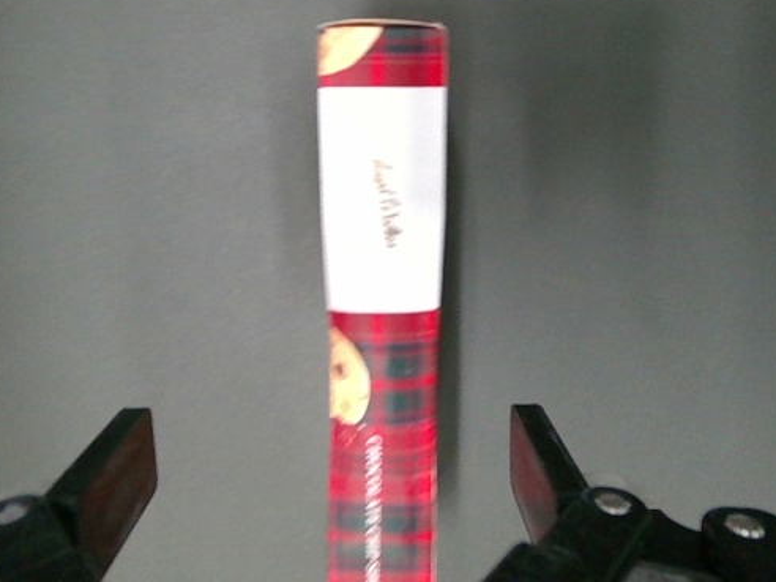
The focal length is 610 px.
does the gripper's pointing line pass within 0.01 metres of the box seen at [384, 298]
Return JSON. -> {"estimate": false}
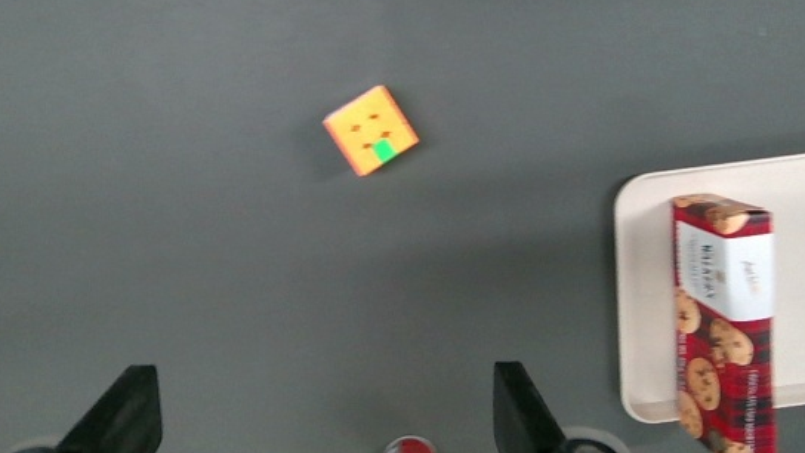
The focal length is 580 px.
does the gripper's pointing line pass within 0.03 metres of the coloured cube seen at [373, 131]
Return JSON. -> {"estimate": false}
